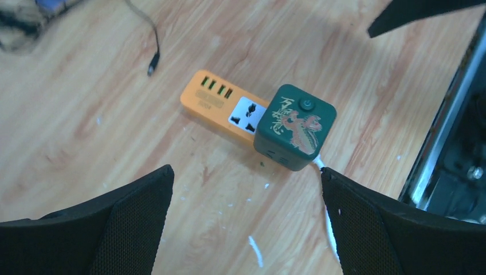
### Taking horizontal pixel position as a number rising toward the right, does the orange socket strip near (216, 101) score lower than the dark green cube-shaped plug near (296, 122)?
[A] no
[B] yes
B

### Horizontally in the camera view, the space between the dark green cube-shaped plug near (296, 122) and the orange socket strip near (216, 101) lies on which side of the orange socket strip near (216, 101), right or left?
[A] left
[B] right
B

